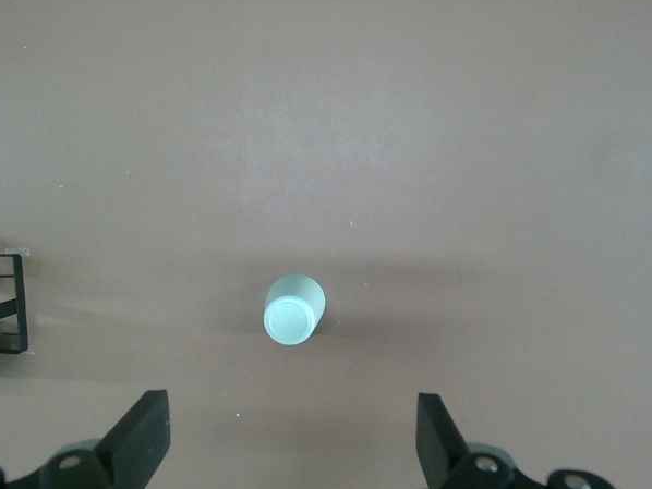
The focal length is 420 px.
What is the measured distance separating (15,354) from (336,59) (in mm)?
569

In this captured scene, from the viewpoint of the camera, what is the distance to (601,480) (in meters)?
0.10

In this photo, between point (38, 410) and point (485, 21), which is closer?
point (485, 21)

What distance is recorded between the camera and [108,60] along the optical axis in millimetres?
512

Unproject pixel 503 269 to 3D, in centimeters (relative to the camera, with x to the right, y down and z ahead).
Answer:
(22.5, 3.2, 53.5)

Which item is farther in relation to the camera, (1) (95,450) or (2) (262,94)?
(2) (262,94)

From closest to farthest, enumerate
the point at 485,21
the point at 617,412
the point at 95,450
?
the point at 95,450 → the point at 485,21 → the point at 617,412

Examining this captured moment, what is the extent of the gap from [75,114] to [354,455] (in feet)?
1.88

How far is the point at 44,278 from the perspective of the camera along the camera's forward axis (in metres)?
0.55

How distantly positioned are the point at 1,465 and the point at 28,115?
47.8 cm

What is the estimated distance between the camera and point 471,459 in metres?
0.11

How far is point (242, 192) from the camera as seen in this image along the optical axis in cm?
52.9

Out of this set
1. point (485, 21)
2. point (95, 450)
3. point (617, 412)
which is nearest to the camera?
point (95, 450)

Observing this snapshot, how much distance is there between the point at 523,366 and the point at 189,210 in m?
0.48

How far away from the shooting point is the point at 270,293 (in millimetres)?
502

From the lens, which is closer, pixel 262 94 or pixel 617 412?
pixel 262 94

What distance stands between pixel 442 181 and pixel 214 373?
1.265ft

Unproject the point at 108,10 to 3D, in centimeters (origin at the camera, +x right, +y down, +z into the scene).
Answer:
(-26.1, -28.2, 50.5)

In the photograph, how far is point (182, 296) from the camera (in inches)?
21.49

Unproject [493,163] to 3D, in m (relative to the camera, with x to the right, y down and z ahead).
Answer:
(0.206, -0.099, 0.519)

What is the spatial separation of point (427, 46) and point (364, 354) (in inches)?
15.39

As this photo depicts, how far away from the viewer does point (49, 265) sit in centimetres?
54.3

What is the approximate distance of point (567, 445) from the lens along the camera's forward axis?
0.56 m
